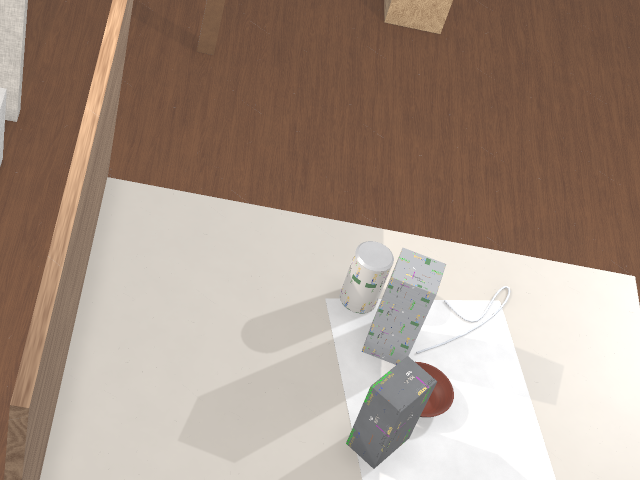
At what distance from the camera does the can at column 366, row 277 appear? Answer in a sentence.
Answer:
The image puts the can at column 366, row 277 at a depth of 2.13 m.
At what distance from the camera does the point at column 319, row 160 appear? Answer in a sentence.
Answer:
The image puts the point at column 319, row 160 at a depth of 3.57 m.
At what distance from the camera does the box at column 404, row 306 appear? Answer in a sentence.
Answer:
The image puts the box at column 404, row 306 at a depth of 2.05 m.
